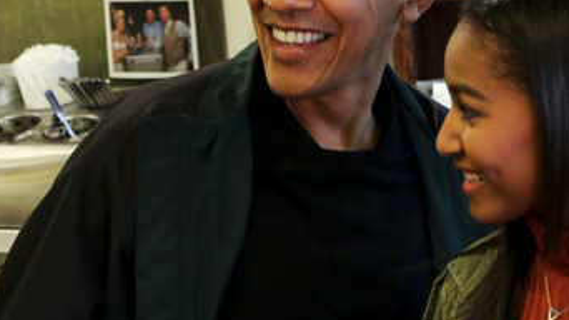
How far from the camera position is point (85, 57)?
3.94 metres

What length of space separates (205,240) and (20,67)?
1928 mm

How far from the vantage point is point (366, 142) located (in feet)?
6.76

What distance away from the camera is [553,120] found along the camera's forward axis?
1512 millimetres

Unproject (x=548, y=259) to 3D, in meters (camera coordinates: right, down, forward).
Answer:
(0.30, 0.11, 1.62)

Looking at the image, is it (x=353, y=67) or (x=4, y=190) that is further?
(x=4, y=190)

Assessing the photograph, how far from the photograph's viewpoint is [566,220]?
1527mm

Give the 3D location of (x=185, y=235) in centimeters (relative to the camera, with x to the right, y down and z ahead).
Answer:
(-13, 10, 187)

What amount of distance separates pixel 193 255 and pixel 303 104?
281 millimetres

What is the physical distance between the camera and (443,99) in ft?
10.4

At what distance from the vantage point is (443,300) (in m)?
1.75

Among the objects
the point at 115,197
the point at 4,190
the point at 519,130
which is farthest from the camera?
the point at 4,190

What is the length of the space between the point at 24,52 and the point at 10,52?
7cm

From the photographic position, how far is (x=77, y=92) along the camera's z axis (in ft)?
12.0

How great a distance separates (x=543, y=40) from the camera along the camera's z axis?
153 cm

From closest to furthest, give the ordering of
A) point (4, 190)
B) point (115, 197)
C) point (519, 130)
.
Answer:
point (519, 130) < point (115, 197) < point (4, 190)

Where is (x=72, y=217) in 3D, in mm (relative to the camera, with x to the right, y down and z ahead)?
(-285, 77, 1858)

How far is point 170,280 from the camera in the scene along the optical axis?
184 cm

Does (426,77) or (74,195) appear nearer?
(74,195)

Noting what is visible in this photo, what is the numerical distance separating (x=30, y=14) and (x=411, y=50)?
130 centimetres

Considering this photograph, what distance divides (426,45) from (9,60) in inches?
50.7

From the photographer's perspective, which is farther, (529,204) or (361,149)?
(361,149)

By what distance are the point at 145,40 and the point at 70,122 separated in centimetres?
51
